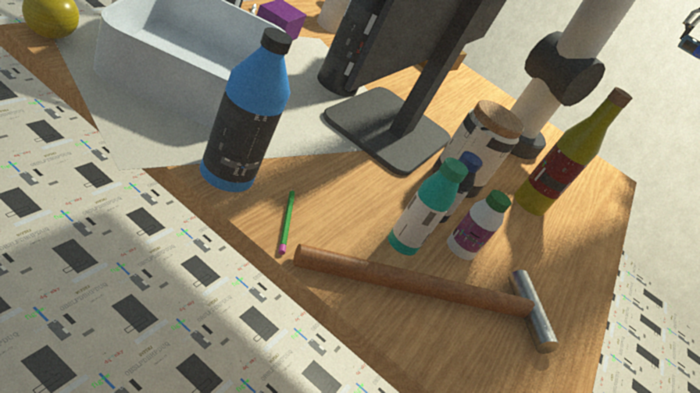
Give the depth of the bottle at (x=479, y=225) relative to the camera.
68.0 centimeters.
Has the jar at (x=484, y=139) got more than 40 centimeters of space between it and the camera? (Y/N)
Y.
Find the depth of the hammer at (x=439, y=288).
61.3 centimeters.
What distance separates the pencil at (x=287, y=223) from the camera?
60.8 centimeters.
